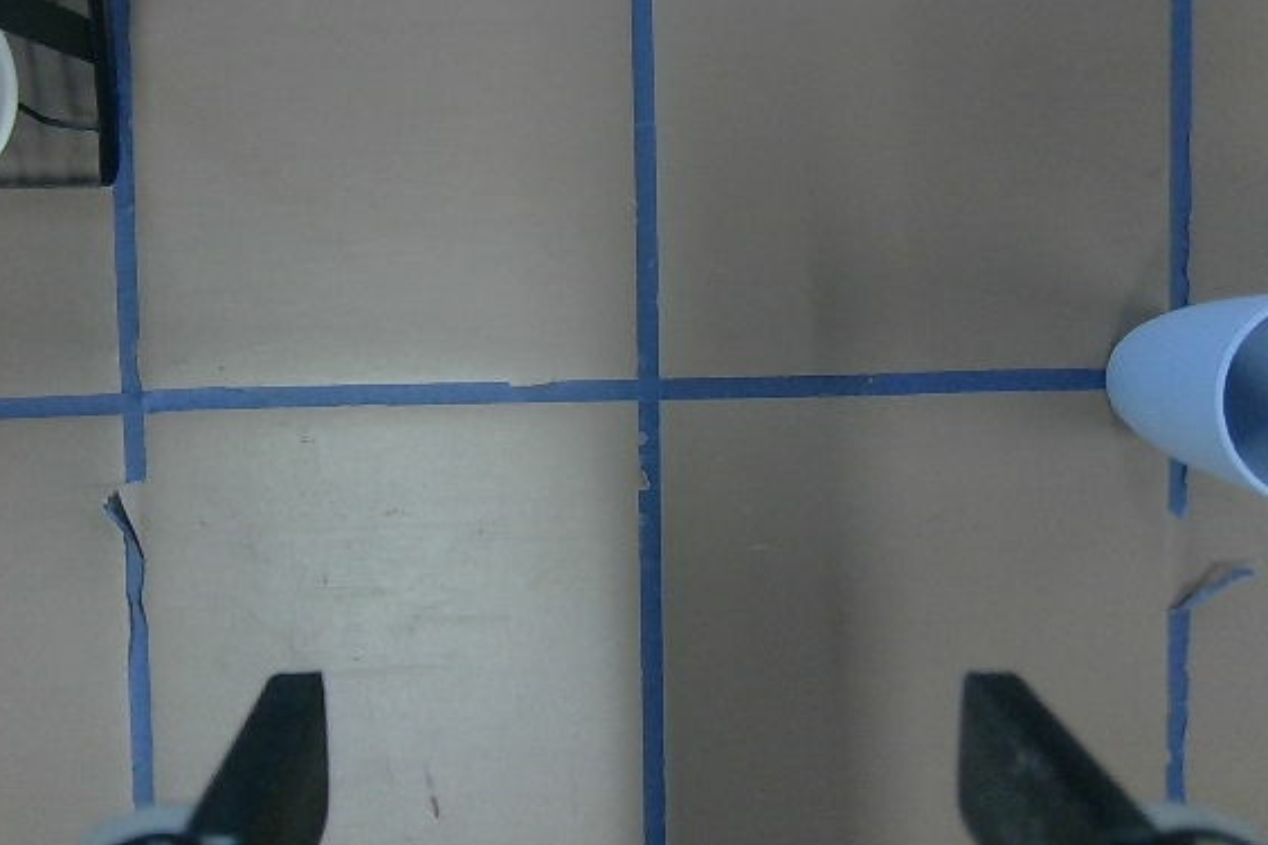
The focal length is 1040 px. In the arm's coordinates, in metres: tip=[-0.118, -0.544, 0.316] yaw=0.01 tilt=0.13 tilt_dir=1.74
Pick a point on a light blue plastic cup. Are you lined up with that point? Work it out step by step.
Light blue plastic cup: pixel (1190, 371)
Spot straight below the gripper: (603, 460)
Error right in the picture ≈ 0.219 m
Error up in the picture ≈ 0.039 m
Picture right, in the arm's axes = (cos(yaw), sin(yaw)) = (cos(0.01), sin(0.01)) = (1.000, 0.010)
Picture up, in the arm's axes = (-sin(yaw), cos(yaw)) = (-0.010, 1.000)
Move = error right × picture right + error up × picture up = 0.219 × (1.000, 0.010) + 0.039 × (-0.010, 1.000) = (0.219, 0.041) m
Target = tip + move = (-0.118, -0.544) + (0.219, 0.041) = (0.101, -0.503) m
Length of the move = √(0.219² + 0.041²) = 0.223 m
Lined up (within 0.02 m)? 0.223 ≥ 0.02, so no
